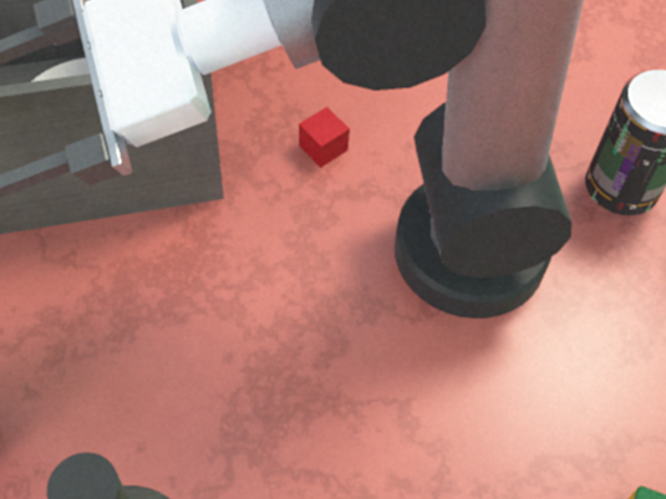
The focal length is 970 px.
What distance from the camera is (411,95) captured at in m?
0.92

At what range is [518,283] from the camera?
77.4 cm

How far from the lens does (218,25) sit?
1.853 feet

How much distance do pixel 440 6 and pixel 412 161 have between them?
349 mm

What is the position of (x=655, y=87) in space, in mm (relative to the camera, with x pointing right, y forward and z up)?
(255, 772, 128)

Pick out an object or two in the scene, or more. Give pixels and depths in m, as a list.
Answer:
- block (324, 137): 0.848 m
- can (644, 141): 0.767 m

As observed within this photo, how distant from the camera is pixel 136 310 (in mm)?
788

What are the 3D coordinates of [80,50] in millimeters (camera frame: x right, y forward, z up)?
(-242, 920, 191)

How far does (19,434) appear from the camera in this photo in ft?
2.39

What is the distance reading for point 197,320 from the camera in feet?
2.58

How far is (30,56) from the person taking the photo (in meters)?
0.91

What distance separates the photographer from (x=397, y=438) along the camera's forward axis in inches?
29.10
